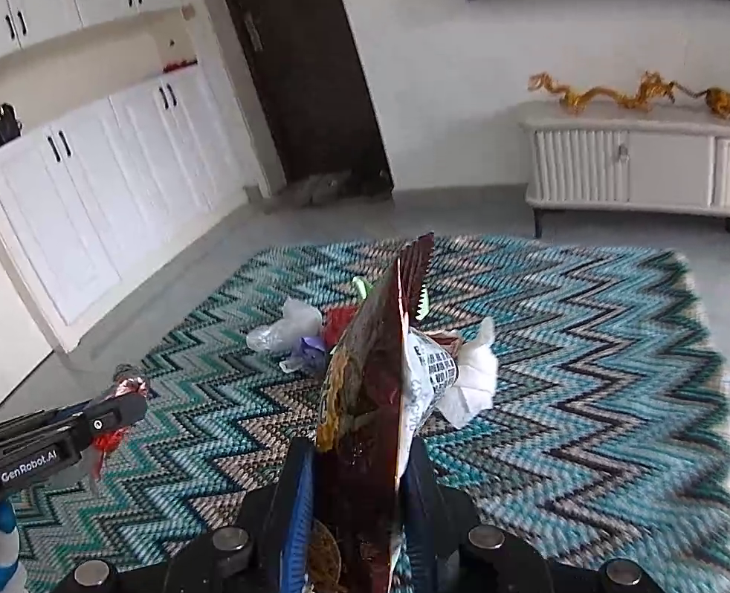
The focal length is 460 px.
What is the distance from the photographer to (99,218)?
72.05 inches

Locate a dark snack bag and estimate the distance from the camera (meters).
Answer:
(366,413), 0.108 meters

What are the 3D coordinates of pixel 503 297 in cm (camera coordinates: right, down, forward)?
(13.1, 0.0, 42.0)

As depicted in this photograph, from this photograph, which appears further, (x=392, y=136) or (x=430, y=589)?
(x=392, y=136)

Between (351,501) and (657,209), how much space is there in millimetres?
1496

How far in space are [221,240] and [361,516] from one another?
2.33 meters

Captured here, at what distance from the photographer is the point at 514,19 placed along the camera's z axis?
1.30 meters

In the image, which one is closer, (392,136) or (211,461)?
(211,461)

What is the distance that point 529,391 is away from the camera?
314mm

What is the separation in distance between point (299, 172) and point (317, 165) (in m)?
0.16

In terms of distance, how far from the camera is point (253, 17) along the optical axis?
226.0cm

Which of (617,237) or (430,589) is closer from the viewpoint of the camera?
(430,589)

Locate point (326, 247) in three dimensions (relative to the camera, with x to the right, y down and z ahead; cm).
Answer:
(-5.1, -6.6, 60.9)

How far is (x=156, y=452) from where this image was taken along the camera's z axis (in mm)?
357

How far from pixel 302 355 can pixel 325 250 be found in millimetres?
252

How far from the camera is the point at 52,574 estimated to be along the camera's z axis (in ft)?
0.83

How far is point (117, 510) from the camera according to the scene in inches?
12.03

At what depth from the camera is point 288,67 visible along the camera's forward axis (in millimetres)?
2374
